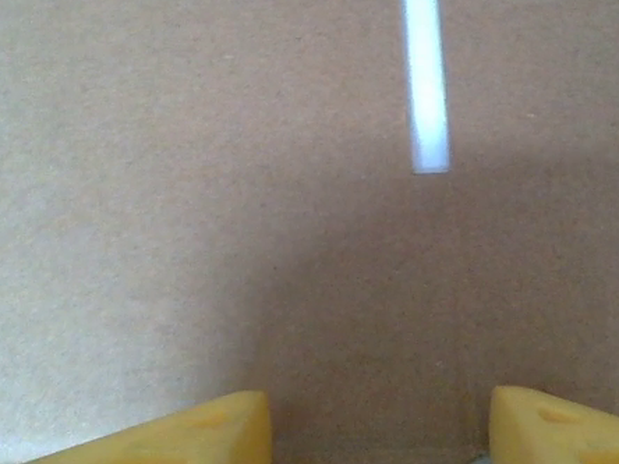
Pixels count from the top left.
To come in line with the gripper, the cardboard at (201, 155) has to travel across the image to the right.
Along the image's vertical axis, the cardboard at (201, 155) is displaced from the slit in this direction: down.
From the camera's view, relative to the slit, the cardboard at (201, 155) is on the left.
